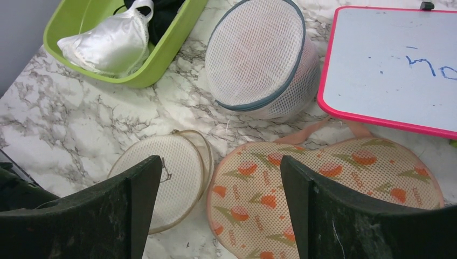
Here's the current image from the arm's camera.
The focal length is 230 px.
Operator: I need the approach-axis distance from the fingertips to the floral pouch at <250, 191>. Give it in centimeters. Just the number.
Robot: 7.0
Operator: teleop check: sideways distance from claw to the floral pouch at <250, 191> (centimeters)?
Robot: right: 3.8
